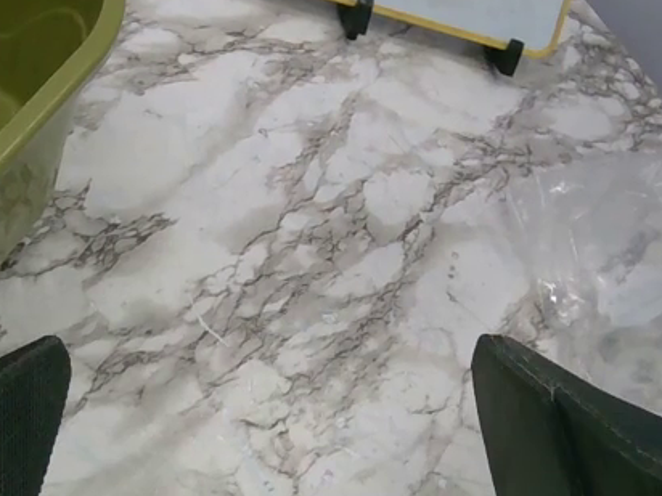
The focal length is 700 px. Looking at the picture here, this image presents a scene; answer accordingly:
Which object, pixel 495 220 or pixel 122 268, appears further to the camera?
pixel 495 220

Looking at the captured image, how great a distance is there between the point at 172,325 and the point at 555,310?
0.293 m

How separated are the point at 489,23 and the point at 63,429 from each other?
0.472 meters

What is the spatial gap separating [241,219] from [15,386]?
0.346 meters

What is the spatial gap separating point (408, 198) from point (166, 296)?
20.6 centimetres

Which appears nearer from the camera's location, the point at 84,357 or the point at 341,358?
the point at 84,357

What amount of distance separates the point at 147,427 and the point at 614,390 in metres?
0.343

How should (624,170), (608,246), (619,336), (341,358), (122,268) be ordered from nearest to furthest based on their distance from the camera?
(122,268), (341,358), (619,336), (608,246), (624,170)

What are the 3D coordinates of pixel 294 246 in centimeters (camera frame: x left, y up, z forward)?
(2.5, 0.1, 46.7)

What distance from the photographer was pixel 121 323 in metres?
0.394

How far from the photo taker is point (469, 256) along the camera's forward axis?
1.724ft

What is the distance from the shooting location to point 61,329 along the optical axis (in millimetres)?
379

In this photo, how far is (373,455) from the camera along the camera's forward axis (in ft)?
1.376

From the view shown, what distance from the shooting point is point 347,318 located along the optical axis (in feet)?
1.500

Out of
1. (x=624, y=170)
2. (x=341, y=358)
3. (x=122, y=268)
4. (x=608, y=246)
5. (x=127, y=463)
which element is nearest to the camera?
(x=127, y=463)

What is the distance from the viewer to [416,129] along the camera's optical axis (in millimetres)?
567

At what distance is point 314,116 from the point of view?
0.529 m

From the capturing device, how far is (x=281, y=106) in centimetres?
52.1

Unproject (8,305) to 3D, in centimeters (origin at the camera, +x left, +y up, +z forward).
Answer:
(17.7, -3.2, 37.3)

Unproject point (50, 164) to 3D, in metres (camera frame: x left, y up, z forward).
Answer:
(0.134, 0.040, 0.327)

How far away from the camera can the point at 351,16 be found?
56.6 cm

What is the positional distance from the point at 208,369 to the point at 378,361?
11.3 cm

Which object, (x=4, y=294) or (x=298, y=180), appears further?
(x=298, y=180)
